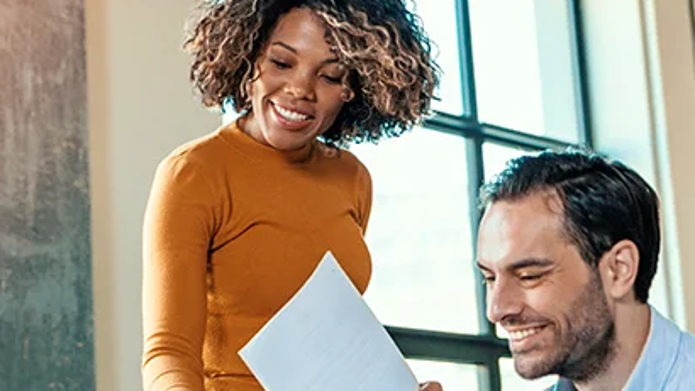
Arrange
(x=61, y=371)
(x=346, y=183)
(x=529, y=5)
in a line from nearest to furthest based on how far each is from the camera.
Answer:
(x=346, y=183), (x=61, y=371), (x=529, y=5)

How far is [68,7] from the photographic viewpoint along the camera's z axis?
3.23 m

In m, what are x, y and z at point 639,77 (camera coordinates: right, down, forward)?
(1.12, -0.45, 5.19)

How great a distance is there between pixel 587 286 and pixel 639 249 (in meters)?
0.08

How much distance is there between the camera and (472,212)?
15.4 feet

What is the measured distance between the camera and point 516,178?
167 cm

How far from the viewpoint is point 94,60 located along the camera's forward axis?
3.31 metres

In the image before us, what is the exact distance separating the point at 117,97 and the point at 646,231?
76.5 inches

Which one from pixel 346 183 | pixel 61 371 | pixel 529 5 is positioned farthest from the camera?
pixel 529 5

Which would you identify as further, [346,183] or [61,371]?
[61,371]

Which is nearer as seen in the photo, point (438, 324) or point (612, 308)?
point (612, 308)

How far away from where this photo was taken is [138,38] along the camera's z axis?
3425mm

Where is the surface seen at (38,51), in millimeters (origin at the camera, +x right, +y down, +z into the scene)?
(-736, -343, 3135)

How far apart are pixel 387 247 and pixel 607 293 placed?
2.81 m

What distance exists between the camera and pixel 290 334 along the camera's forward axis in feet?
5.00

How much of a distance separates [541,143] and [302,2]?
328cm

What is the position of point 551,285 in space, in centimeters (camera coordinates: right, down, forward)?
(25, 11, 162)

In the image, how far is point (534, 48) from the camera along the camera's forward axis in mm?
5343

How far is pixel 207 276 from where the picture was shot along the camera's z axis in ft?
5.91

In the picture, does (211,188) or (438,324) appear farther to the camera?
(438,324)

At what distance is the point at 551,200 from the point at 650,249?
14 centimetres

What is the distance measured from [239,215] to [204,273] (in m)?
0.12

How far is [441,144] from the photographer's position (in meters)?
4.63
